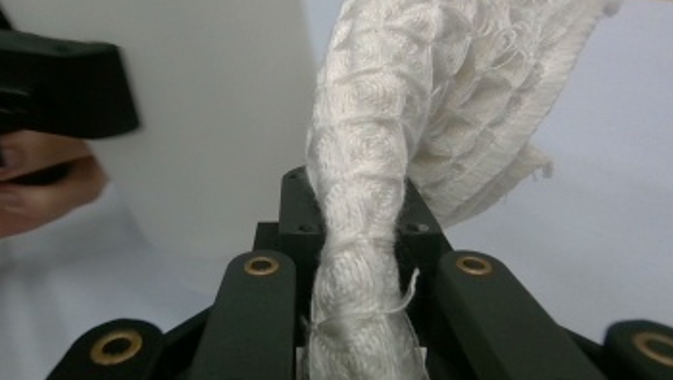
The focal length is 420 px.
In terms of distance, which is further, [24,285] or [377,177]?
[24,285]

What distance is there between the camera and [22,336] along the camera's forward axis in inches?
8.24

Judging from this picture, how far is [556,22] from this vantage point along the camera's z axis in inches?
3.84

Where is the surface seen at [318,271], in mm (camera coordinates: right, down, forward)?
(-4, 15, 79)

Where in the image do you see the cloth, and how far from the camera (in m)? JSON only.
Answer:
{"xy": [422, 93], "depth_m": 0.087}

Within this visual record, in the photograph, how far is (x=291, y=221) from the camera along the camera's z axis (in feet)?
0.273

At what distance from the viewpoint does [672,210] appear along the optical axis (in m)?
0.195

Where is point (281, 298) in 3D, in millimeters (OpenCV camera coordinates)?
(-8, 16, 63)

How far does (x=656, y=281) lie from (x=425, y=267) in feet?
0.476

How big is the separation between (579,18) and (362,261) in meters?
0.076

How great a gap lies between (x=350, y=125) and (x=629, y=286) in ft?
0.502

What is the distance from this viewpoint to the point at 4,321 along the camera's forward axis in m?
0.218

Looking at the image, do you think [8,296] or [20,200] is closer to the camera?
[20,200]

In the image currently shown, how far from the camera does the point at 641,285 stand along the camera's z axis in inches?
6.84

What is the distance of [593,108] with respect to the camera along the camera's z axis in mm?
252

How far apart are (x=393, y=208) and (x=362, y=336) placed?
2.4cm

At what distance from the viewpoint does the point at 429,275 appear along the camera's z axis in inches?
3.15

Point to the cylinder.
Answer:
(193, 73)

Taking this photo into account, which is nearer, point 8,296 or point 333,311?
point 333,311
